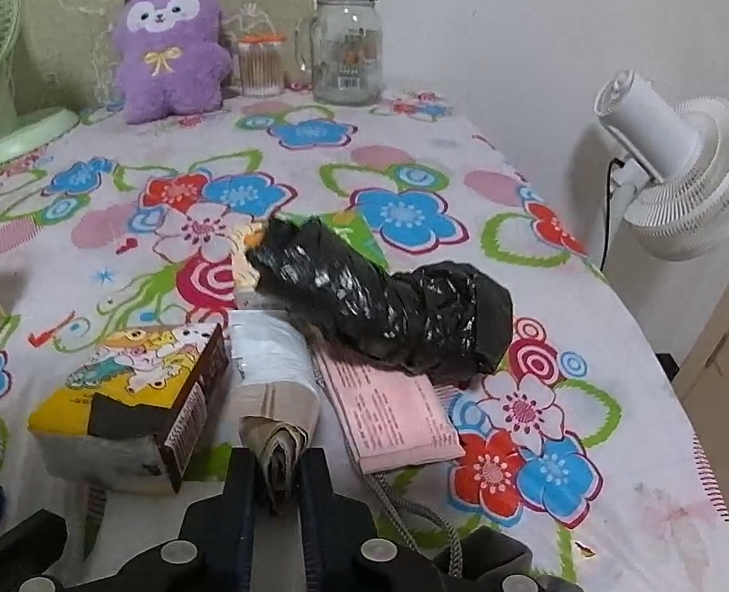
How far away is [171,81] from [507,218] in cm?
38.5

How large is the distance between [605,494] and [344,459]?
0.351ft

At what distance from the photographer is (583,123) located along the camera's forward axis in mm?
682

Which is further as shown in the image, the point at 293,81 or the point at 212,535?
the point at 293,81

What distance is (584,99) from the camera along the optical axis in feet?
2.145

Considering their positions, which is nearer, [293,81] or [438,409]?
[438,409]

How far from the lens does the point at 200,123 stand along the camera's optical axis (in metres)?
0.443

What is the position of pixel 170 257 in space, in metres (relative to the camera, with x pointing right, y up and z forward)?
(-0.111, 0.024, 0.246)

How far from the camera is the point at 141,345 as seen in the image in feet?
0.476

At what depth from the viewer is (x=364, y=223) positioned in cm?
23.4

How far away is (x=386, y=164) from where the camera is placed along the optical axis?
14.24 inches

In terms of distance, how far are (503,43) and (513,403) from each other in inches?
23.99

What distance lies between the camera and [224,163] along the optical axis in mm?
353

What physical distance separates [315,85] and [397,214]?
28.3 centimetres

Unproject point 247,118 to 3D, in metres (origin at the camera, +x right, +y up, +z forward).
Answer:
(-0.118, 0.195, 0.455)

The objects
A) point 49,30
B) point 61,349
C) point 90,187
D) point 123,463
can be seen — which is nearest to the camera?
point 123,463

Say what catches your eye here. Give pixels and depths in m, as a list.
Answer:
- yellow tissue pack (129,411): 0.115 m
- pink packet (390,419): 0.160 m
- bench (426,152): 0.391 m
- rolled beige cloth (278,425): 0.124 m
- crumpled black bag (390,300): 0.160 m

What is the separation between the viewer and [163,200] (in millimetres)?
303
